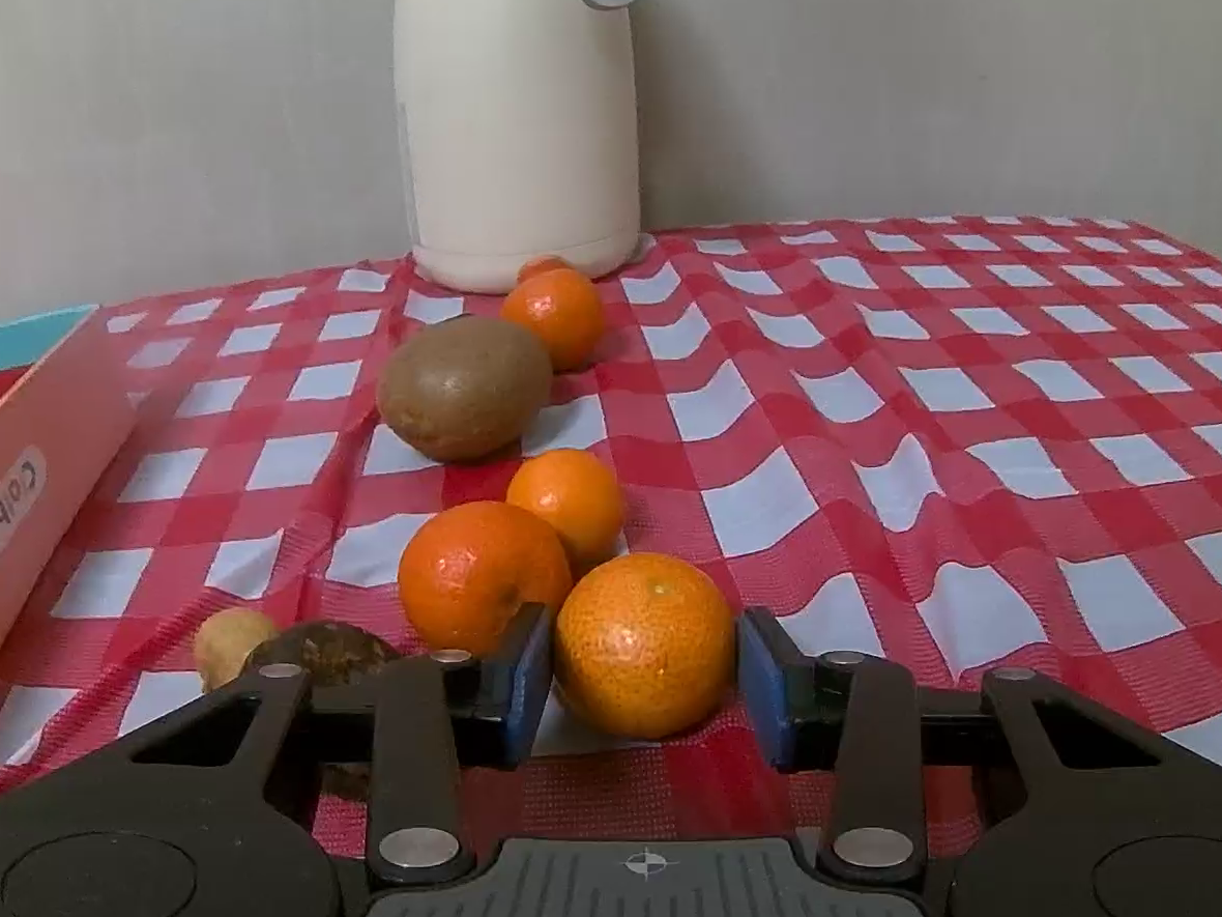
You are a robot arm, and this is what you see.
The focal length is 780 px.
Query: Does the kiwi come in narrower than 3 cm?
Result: nope
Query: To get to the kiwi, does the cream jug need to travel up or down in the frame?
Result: down
